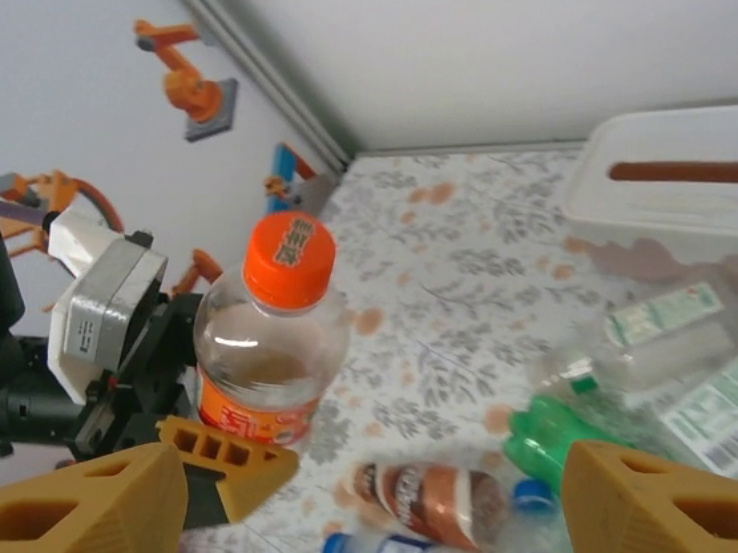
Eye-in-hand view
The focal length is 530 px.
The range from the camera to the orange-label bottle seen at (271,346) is 20.0 centimetres.
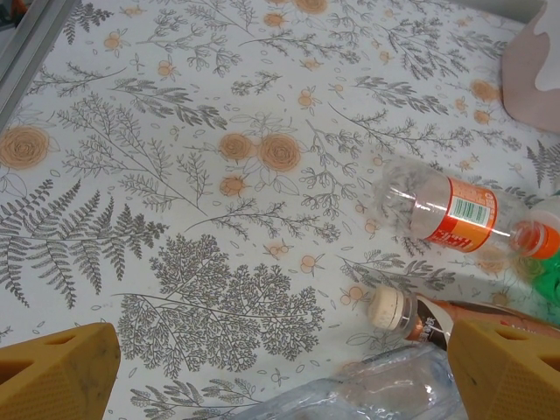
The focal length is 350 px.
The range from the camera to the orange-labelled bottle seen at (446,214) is 26.7 centimetres.
